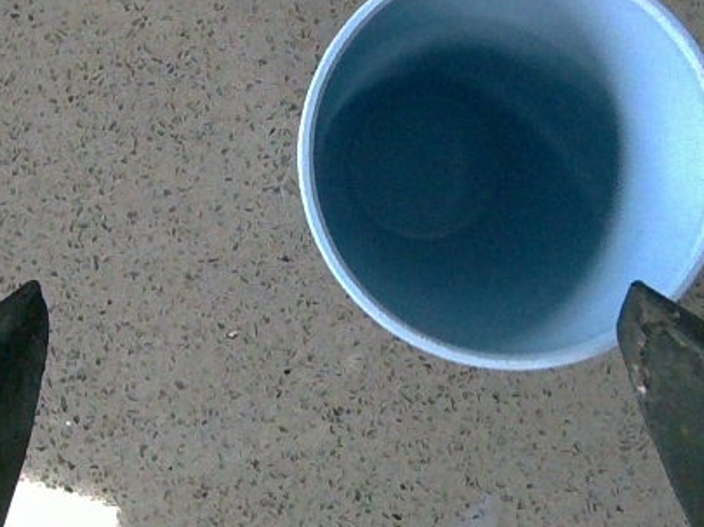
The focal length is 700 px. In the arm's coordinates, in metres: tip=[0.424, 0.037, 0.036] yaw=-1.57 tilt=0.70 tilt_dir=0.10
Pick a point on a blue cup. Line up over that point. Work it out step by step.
Blue cup: at (515, 150)
Going straight down, the gripper lands at: (312, 294)
Error right in the image ≈ 0.065 m
Error up in the image ≈ 0.047 m
Image right, in the arm's axes = (cos(yaw), sin(yaw)) = (cos(-1.57), sin(-1.57)) = (0.001, -1.000)
Image up, in the arm's axes = (-sin(yaw), cos(yaw)) = (1.000, 0.001)
Move = error right × image right + error up × image up = 0.065 × (0.001, -1.000) + 0.047 × (1.000, 0.001) = (0.047, -0.065) m
Target = tip + move = (0.424, 0.037) + (0.047, -0.065) = (0.471, -0.028) m
Distance to move = √(0.047² + (-0.065)²) = 0.080 m
Lined up already (within 0.02 m)? 0.080 ≥ 0.02, so no
